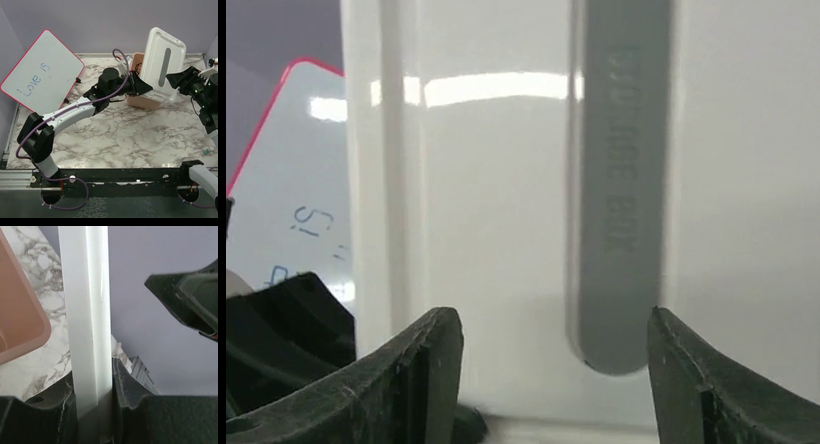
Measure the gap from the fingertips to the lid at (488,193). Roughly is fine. The gap is 7 centimetres.
